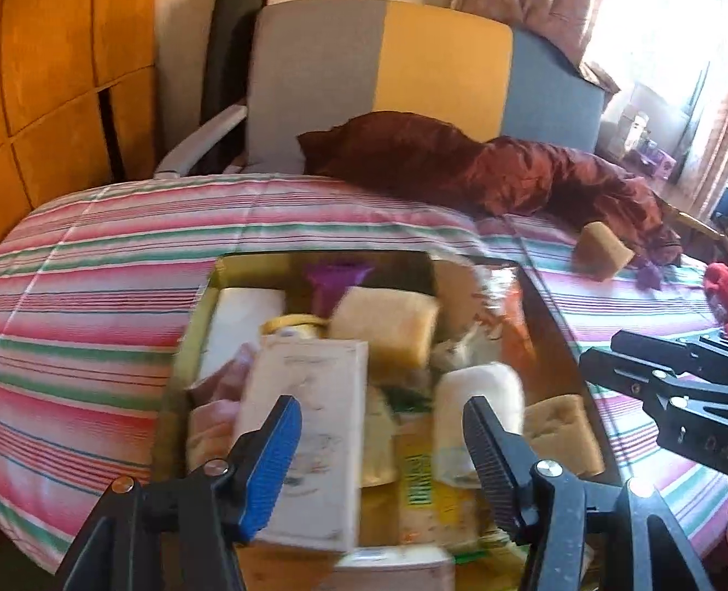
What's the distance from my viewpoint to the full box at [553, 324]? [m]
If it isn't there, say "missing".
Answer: 0.237 metres
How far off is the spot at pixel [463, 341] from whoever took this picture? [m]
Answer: 0.217 metres
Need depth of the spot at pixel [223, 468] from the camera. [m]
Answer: 0.074 metres
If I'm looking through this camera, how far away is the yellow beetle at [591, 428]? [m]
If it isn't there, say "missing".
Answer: missing
